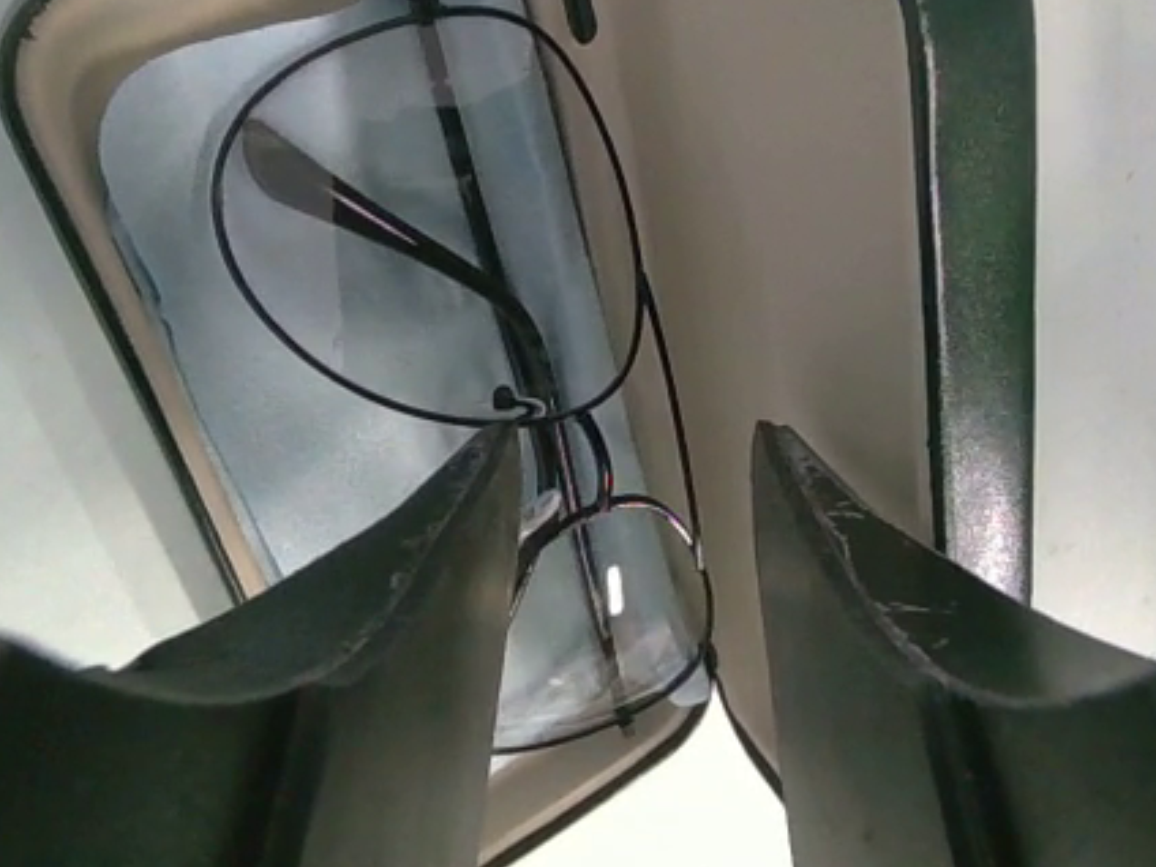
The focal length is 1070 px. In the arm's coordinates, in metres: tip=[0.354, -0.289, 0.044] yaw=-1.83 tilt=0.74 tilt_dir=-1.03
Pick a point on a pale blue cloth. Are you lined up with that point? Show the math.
Pale blue cloth: pixel (175, 224)
Where the gripper would land if it went straight down: (553, 364)
Offset right in the image: about -0.050 m
Offset up in the image: about 0.030 m
Image right, in the arm's axes = (cos(yaw), sin(yaw)) = (cos(-1.83), sin(-1.83)) = (-0.256, -0.967)
Image up, in the arm's axes = (-sin(yaw), cos(yaw)) = (0.967, -0.256)
Move = offset right * image right + offset up * image up = -0.050 * (-0.256, -0.967) + 0.030 * (0.967, -0.256) = (0.042, 0.041) m
New position = tip + move = (0.354, -0.289) + (0.042, 0.041) = (0.396, -0.248) m
Distance to move = sqrt(0.042^2 + 0.041^2) = 0.059 m
Lined up (within 0.02 m)? 0.059 >= 0.02, so no
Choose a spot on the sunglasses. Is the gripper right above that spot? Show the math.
Sunglasses: pixel (426, 233)
Where the gripper would land if it went straight down: (553, 364)
Offset right in the image: about -0.017 m
Offset up in the image: about 0.024 m
Image right, in the arm's axes = (cos(yaw), sin(yaw)) = (cos(-1.83), sin(-1.83)) = (-0.256, -0.967)
Image up, in the arm's axes = (-sin(yaw), cos(yaw)) = (0.967, -0.256)
Move = offset right * image right + offset up * image up = -0.017 * (-0.256, -0.967) + 0.024 * (0.967, -0.256) = (0.028, 0.010) m
New position = tip + move = (0.354, -0.289) + (0.028, 0.010) = (0.382, -0.279) m
Distance to move = sqrt(0.028^2 + 0.010^2) = 0.030 m
Lined up (within 0.02 m)? 0.030 >= 0.02, so no
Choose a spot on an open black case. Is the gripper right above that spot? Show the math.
Open black case: pixel (980, 208)
Where the gripper would land if it went straight down: (553, 364)
Offset right in the image: about 0.003 m
Offset up in the image: about 0.044 m
Image right, in the arm's axes = (cos(yaw), sin(yaw)) = (cos(-1.83), sin(-1.83)) = (-0.256, -0.967)
Image up, in the arm's axes = (-sin(yaw), cos(yaw)) = (0.967, -0.256)
Move = offset right * image right + offset up * image up = 0.003 * (-0.256, -0.967) + 0.044 * (0.967, -0.256) = (0.042, -0.014) m
New position = tip + move = (0.354, -0.289) + (0.042, -0.014) = (0.396, -0.303) m
Distance to move = sqrt(0.042^2 + (-0.014)^2) = 0.044 m
Lined up (within 0.02 m)? 0.044 >= 0.02, so no
